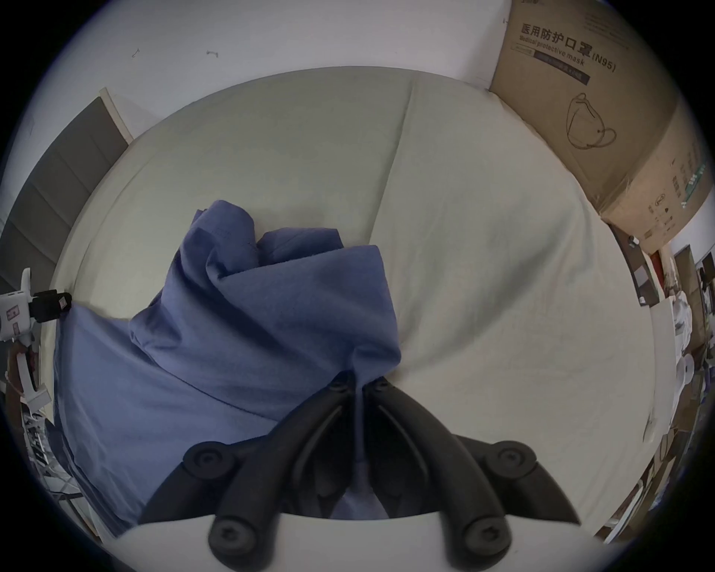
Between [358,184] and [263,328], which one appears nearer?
[263,328]

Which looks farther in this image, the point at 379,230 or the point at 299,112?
the point at 299,112

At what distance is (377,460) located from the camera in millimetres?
72

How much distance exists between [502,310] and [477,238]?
0.058m

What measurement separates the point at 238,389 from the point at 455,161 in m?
0.273

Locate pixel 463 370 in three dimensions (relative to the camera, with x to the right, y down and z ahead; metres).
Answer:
(0.062, 0.049, 0.108)

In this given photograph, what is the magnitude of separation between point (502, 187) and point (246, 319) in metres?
0.258

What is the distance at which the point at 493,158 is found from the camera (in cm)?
19.3

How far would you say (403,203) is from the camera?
6.05 inches

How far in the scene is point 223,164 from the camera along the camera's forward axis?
18.6 cm

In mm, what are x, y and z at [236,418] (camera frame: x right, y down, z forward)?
(-74, 81, 100)

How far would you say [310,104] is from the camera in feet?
0.801

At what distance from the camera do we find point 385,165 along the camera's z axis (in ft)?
0.567

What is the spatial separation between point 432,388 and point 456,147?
247 millimetres

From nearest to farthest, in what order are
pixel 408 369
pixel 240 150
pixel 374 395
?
1. pixel 374 395
2. pixel 408 369
3. pixel 240 150

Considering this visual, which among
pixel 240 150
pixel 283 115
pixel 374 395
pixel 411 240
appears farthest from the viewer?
pixel 283 115

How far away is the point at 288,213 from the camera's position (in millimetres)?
151

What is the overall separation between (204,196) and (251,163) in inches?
2.37

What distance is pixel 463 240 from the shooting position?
142mm

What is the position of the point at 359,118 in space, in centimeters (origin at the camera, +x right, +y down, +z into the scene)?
(0.3, -21.6, 21.6)

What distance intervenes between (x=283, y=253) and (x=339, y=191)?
6.9 centimetres

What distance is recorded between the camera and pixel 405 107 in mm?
239

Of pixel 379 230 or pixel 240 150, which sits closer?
pixel 379 230
